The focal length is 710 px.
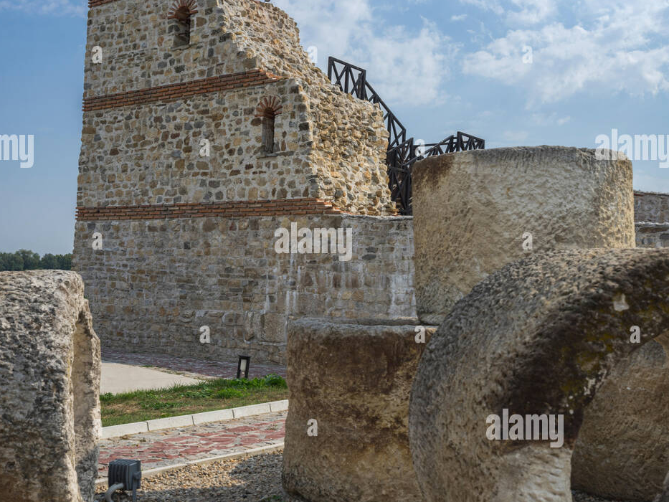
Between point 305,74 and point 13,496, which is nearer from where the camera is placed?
point 13,496

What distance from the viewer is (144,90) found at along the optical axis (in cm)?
1357

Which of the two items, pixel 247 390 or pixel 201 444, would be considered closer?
pixel 201 444

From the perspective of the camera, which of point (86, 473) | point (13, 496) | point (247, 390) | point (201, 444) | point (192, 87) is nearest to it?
point (13, 496)

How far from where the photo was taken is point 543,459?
2.16m

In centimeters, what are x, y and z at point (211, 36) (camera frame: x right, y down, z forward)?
(-223, -387, 1281)

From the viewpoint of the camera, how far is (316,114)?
12.3m

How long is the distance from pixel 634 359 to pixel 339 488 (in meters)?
2.01

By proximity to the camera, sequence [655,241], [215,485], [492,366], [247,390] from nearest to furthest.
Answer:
1. [492,366]
2. [215,485]
3. [655,241]
4. [247,390]

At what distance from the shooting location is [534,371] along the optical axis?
7.22ft

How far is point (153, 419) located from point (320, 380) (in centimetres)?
316

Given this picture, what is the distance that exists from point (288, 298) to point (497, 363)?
9.68 m

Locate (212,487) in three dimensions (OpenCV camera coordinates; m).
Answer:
(-0.86, 1.66, 4.89)

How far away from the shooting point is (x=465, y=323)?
2.58m

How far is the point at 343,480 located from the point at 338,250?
7233 mm

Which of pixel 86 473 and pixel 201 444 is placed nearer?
pixel 86 473

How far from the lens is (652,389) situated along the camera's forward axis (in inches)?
173

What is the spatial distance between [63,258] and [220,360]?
25.6 m

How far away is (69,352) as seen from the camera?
123 inches

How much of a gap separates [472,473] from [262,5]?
13.2 meters

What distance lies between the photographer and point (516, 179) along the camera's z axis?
4176mm

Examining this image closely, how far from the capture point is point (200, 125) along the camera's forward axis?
42.5ft

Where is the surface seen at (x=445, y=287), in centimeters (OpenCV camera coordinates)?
(69, 23, 439)
